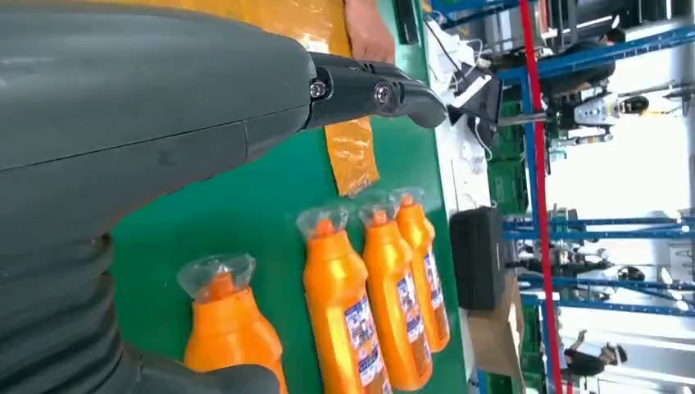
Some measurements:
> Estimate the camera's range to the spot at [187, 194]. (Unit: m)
0.300 metres.
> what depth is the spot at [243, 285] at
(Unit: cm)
29.1 centimetres.
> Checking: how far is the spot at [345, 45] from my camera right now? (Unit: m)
0.533 metres.
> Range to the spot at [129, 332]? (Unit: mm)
254 millimetres.
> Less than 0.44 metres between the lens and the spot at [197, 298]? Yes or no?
Yes.
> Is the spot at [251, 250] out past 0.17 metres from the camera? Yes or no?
Yes.
